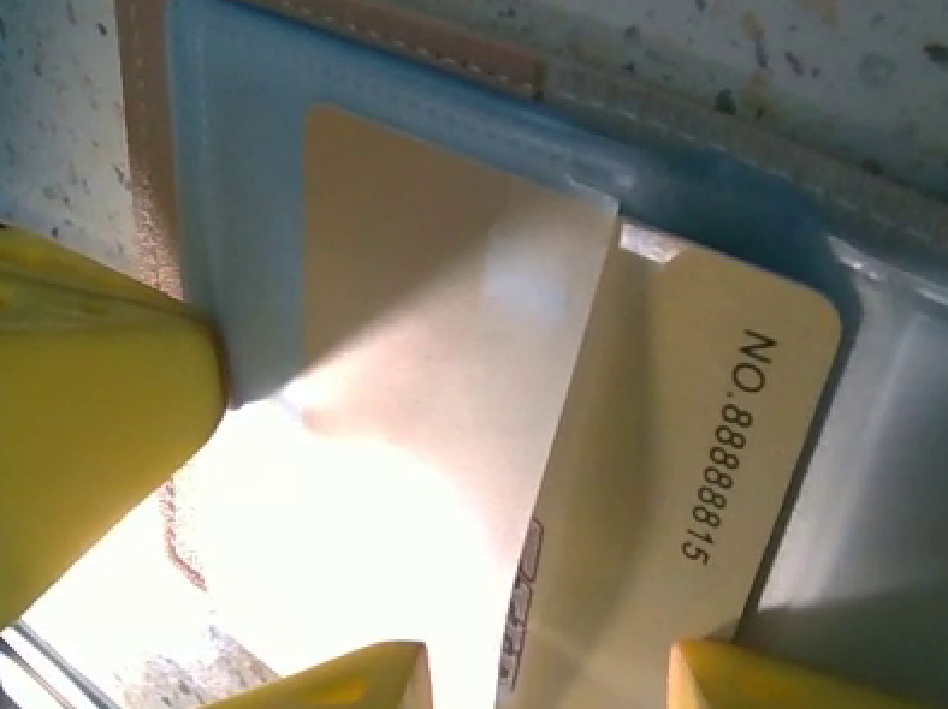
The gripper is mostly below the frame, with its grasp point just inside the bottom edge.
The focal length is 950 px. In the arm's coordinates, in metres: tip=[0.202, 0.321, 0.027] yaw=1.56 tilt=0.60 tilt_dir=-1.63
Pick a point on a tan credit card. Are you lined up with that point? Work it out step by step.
Tan credit card: pixel (701, 477)
Spot straight below the gripper: (589, 643)
Error right in the image: about 0.012 m
Error up in the image: about 0.025 m
Image right, in the arm's axes = (cos(yaw), sin(yaw)) = (cos(1.56), sin(1.56)) = (0.011, 1.000)
Image up, in the arm's axes = (-sin(yaw), cos(yaw)) = (-1.000, 0.011)
Move = error right * image right + error up * image up = 0.012 * (0.011, 1.000) + 0.025 * (-1.000, 0.011) = (-0.025, 0.012) m
Target = tip + move = (0.202, 0.321) + (-0.025, 0.012) = (0.177, 0.333) m
Length of the move = sqrt((-0.025)^2 + 0.012^2) = 0.028 m
Lined up (within 0.02 m)? 0.028 >= 0.02, so no
